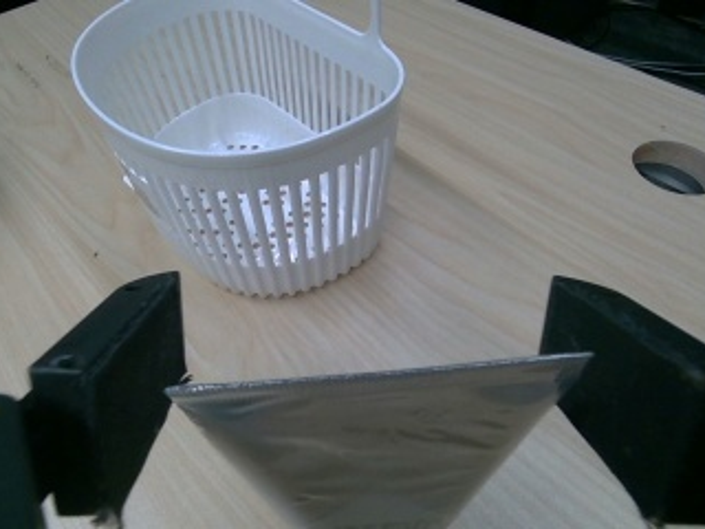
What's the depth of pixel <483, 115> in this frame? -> 34.1 centimetres
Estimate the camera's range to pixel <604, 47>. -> 167.9 centimetres
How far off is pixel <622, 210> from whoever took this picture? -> 28.7 centimetres
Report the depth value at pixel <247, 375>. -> 22.3 centimetres
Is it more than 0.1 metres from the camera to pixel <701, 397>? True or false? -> False
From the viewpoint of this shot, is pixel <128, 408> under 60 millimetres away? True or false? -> False
